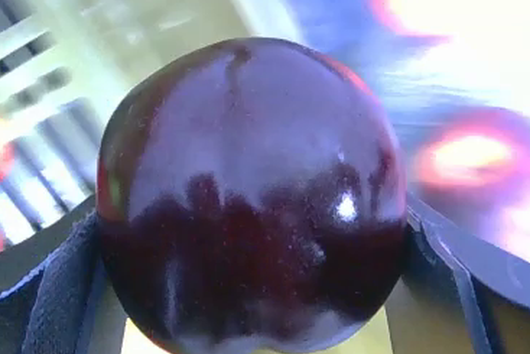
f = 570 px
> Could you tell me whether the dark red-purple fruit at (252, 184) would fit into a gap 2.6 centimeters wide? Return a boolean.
False
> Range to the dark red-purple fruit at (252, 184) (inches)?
3.6
